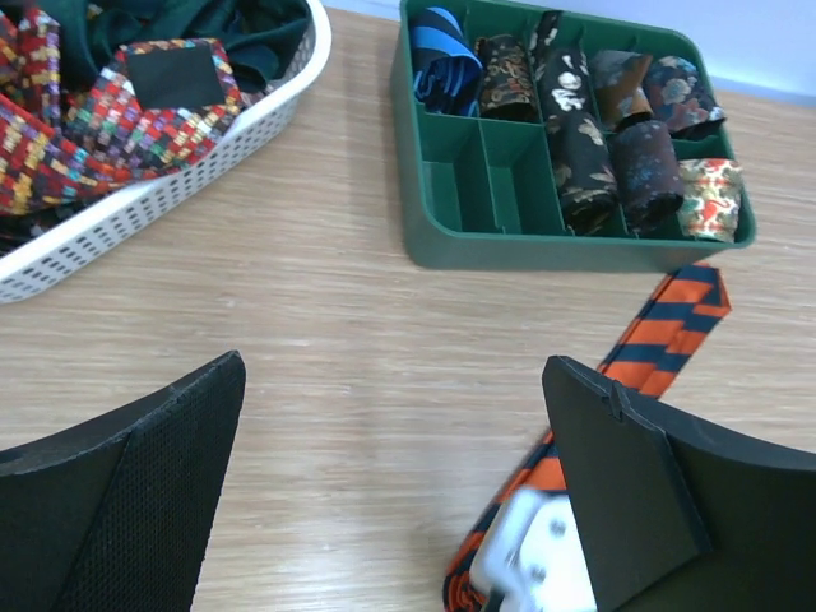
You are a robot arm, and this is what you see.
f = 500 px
The distance separating the green compartment tray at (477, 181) from the fingertips is 0.30 metres.
To grasp the white slotted basket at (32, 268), the jaws have to slide left.
The axial distance from the jaws to the fabric at (446, 66) is 0.35 metres.
To be level with the white slotted basket, the gripper must still advance 0.13 metres.
